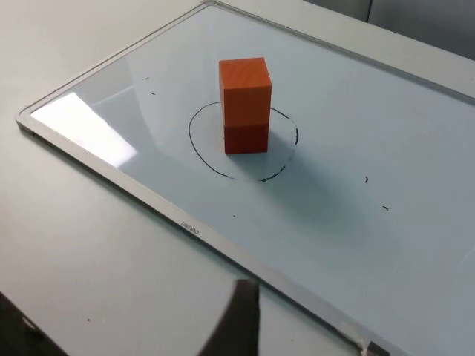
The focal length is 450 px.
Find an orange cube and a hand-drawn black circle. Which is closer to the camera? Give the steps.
Orange cube: pixel (245, 79), depth: about 46.1 cm
Hand-drawn black circle: pixel (280, 114), depth: about 58.2 cm
Compare the depths: 46.1 < 58.2
Closer: orange cube
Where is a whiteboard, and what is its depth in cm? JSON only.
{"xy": [358, 215], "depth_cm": 47.6}
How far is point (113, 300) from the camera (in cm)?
41.4
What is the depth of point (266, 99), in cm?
46.6
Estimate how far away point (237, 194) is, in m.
0.493
